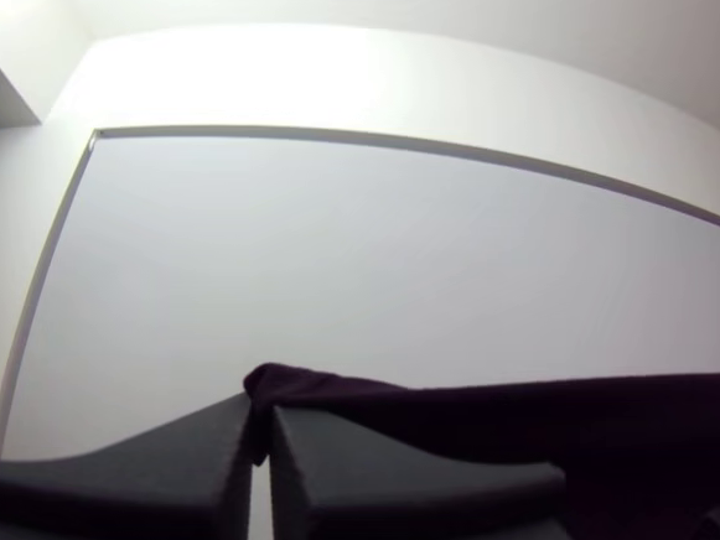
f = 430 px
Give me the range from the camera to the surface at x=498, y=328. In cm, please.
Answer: 74.4 centimetres.
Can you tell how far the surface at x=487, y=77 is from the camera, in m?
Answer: 0.982 metres.
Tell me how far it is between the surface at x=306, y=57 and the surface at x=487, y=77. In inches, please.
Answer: 18.1 inches.
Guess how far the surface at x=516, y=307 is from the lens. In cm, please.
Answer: 75.9 centimetres.
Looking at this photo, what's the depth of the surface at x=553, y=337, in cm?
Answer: 74.1 centimetres.
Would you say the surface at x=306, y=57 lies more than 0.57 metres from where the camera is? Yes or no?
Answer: Yes.
